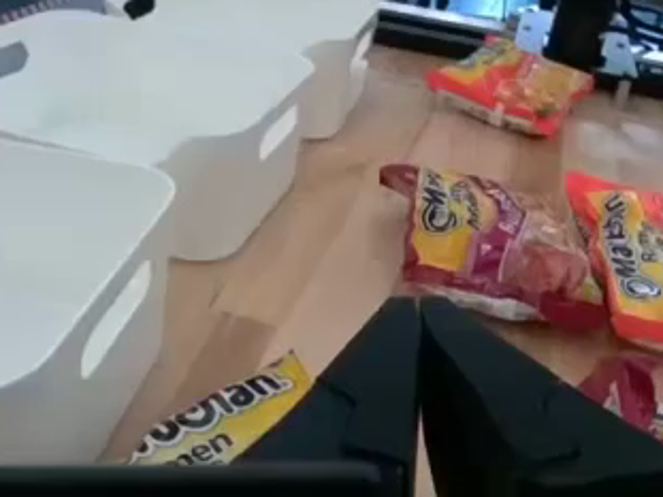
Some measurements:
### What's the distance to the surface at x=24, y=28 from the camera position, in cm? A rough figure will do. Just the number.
45

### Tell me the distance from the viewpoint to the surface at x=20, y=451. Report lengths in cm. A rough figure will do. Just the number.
22

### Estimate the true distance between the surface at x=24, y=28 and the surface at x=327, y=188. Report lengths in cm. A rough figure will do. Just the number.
22

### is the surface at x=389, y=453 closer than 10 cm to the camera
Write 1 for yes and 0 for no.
1

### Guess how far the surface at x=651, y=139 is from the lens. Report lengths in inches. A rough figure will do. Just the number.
23

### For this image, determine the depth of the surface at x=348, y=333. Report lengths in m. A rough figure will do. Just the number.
0.35

